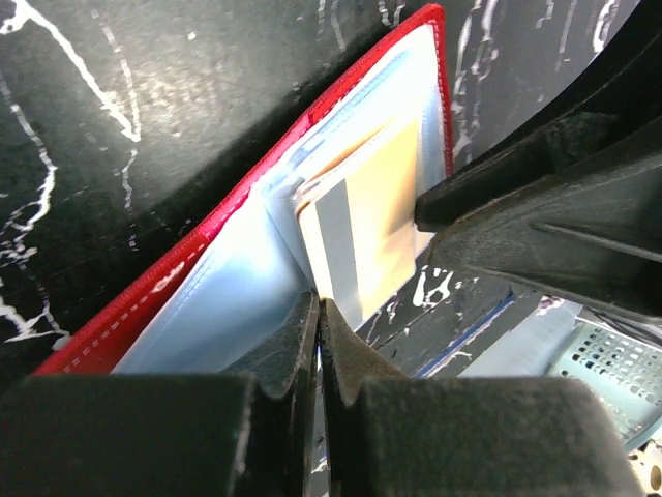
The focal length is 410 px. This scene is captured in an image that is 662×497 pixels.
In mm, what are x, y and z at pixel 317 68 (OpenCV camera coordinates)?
(-2, -52, 116)

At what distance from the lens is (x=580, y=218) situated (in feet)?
0.43

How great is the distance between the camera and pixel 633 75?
0.13 m

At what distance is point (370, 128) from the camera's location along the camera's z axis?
0.13 meters

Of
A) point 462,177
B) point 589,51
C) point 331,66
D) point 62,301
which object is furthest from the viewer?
point 589,51

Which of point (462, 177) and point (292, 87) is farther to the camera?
point (462, 177)

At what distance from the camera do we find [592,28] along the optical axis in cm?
22.2

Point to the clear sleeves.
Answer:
(222, 295)

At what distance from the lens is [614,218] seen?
12.9 cm

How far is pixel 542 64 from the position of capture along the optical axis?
0.20m

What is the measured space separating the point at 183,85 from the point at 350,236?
0.228 ft

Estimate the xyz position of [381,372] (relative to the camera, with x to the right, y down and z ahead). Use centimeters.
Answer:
(1.1, 2.4, 7.9)

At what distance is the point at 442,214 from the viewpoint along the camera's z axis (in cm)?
16.1

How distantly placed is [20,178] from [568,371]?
0.85 metres

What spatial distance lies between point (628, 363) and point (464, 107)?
74.6 cm

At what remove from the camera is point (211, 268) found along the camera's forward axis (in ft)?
0.37

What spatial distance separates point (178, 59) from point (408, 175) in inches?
3.41

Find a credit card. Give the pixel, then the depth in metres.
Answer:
[367, 224], 0.142 metres

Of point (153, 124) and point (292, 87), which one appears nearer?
point (153, 124)
